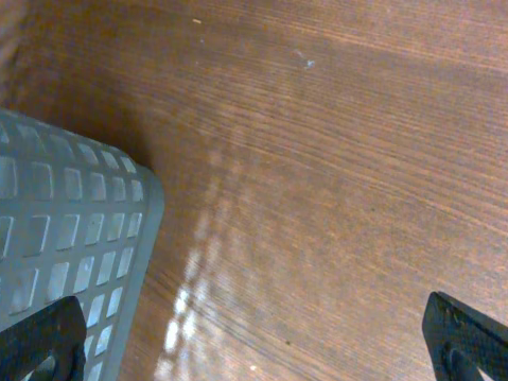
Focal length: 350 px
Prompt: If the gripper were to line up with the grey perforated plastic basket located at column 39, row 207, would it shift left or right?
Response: Left

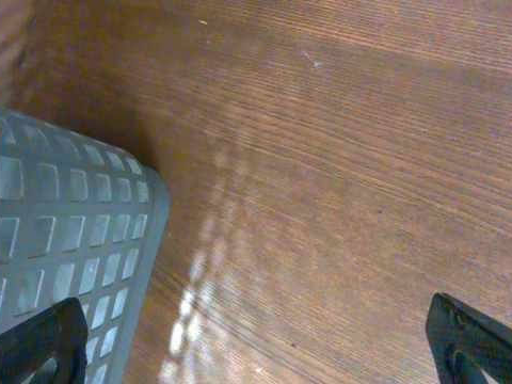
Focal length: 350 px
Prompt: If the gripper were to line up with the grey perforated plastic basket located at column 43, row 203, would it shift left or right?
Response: Left

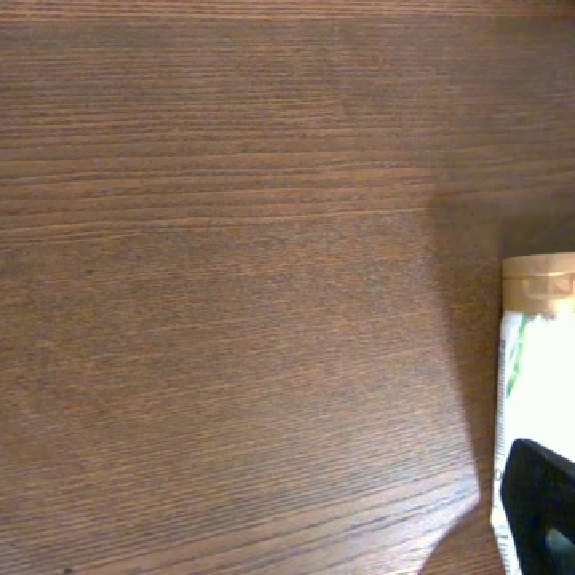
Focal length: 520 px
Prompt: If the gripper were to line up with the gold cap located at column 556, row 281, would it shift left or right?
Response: Right

